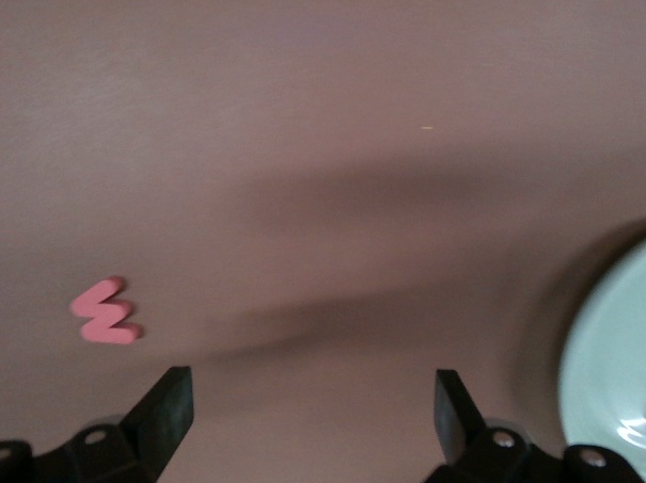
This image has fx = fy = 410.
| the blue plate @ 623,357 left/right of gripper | right |
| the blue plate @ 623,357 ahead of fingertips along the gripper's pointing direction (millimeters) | 75 |
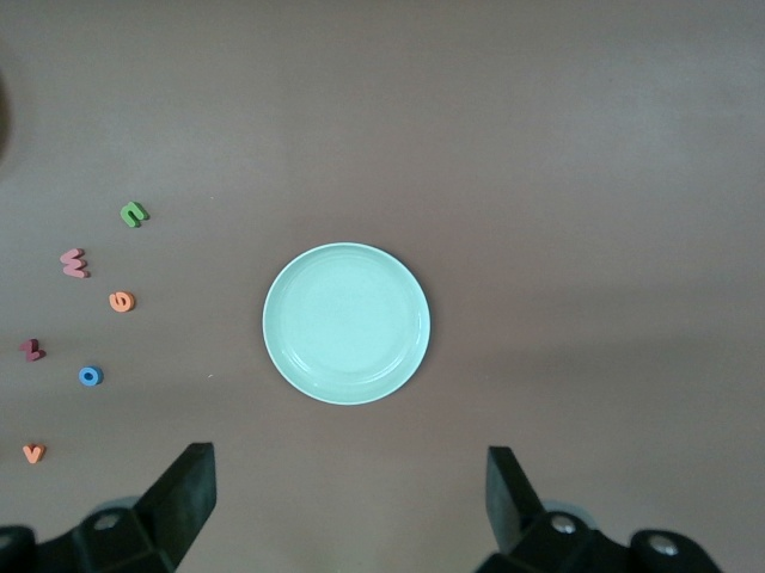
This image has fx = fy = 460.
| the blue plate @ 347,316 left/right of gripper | left |
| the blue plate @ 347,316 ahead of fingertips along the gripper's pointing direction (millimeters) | 401 |
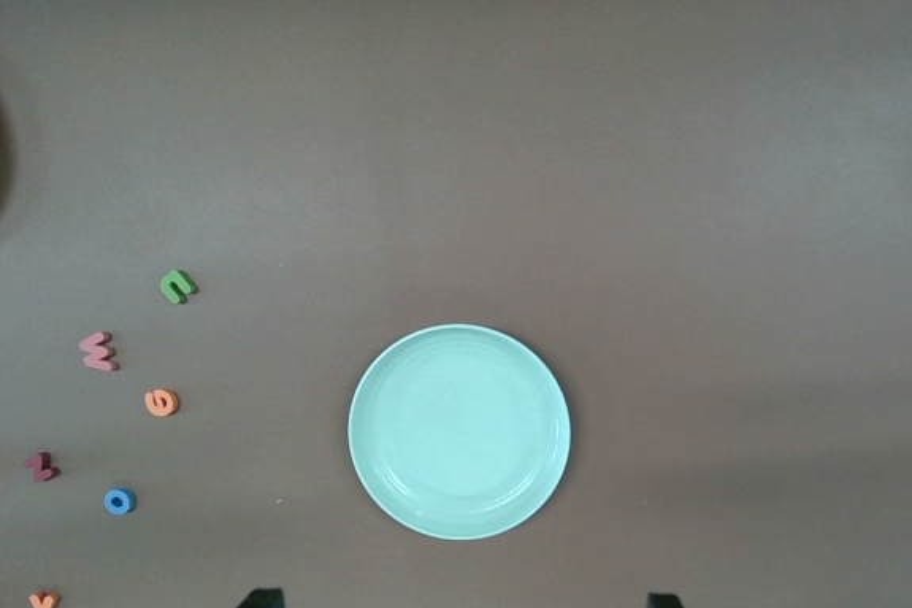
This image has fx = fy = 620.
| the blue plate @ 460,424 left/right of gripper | left |
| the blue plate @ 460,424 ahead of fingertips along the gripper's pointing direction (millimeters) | 402 |
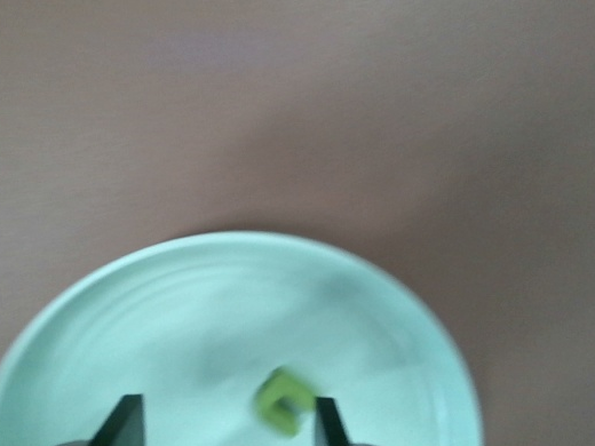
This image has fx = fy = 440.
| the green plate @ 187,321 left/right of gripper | left |
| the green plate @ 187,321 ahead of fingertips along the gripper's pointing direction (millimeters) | 21 |
